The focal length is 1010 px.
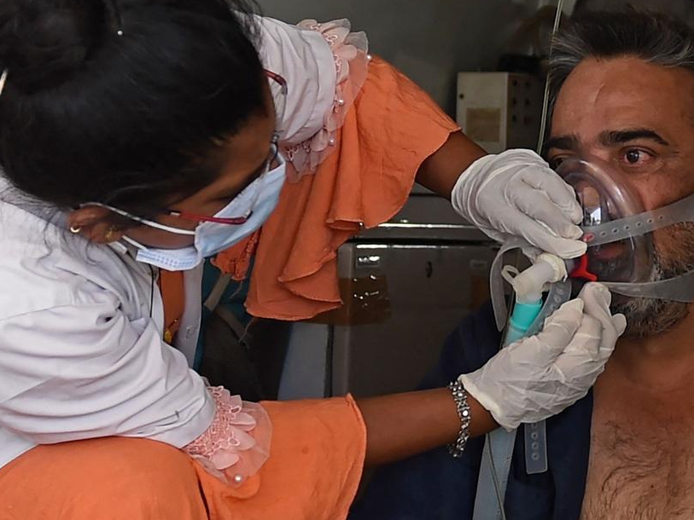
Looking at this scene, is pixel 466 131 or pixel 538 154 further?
pixel 466 131

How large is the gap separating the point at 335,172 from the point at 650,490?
67 centimetres

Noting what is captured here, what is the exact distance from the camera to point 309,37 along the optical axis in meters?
1.49

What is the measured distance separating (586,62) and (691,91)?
0.16 meters

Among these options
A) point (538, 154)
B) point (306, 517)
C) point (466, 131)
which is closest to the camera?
point (306, 517)

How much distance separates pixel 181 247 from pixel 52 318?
19 cm

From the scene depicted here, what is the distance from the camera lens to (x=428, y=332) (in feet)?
7.47

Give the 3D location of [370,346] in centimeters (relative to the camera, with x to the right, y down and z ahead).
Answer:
(5, 19, 220)

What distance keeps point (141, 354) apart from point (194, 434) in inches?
4.9

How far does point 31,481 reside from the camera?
1172 mm

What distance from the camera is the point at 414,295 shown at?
2.24 m

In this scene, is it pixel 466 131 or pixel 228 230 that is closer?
pixel 228 230

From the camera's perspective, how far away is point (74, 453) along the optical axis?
1.18m

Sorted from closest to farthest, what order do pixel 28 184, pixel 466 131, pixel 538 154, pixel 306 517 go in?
pixel 28 184 → pixel 306 517 → pixel 538 154 → pixel 466 131

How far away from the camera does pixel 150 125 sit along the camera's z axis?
99 centimetres

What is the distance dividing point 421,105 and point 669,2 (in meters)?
1.35

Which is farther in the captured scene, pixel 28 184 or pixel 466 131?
pixel 466 131

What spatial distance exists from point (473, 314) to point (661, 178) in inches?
14.6

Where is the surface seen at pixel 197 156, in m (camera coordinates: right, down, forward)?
(-0.16, -0.11, 1.05)

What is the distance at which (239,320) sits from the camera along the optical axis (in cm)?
208

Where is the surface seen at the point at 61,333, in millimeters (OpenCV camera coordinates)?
(-305, 79, 1076)

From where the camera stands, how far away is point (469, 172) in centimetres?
152

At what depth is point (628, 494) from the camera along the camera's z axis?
1.51 m
